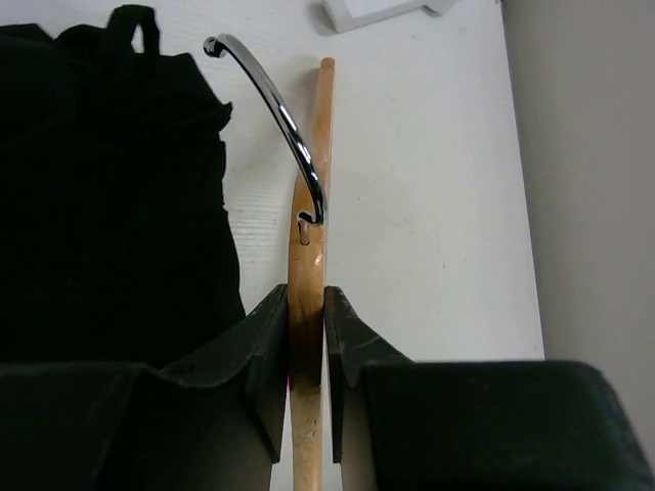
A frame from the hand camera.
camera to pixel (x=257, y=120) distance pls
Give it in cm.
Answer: 30.6 centimeters
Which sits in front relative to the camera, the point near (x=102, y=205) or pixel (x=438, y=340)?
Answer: the point near (x=102, y=205)
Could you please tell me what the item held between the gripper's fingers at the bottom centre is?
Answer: It is a wooden clothes hanger.
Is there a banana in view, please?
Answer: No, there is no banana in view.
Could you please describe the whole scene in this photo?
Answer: A dark two-fingered gripper is holding a wooden clothes hanger with a curved, shiny metal hook over a white surface. Black fabric lies on the left, part of a white object shows at the top, and a plain grey area runs down the right side.
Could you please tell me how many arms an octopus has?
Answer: An octopus has eight arms.
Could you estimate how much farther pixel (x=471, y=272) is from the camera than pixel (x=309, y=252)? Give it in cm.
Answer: 31.0 centimeters
